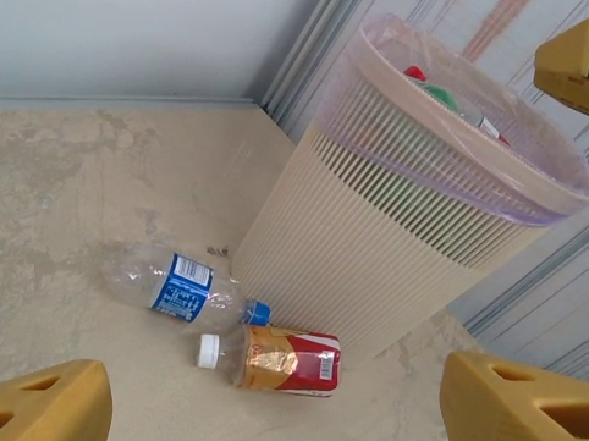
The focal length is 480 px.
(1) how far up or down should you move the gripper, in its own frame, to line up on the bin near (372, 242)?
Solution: 14.5 centimeters down.
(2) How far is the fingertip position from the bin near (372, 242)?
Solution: ~34.0 centimeters.
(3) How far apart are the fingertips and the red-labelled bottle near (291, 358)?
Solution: ~35.4 centimeters.
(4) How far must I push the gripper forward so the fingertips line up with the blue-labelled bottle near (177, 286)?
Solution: ~28.6 centimeters.
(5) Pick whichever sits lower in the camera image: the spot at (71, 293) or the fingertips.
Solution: The fingertips.
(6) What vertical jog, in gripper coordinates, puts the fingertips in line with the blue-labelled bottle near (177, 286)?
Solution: 18.7 centimeters down.
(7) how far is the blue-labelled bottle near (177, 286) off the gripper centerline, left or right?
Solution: 8.5 centimeters left.
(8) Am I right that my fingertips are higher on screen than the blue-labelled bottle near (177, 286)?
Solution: No.
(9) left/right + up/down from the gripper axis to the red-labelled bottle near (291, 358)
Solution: 1.9 centimeters right, then 24.4 centimeters down.
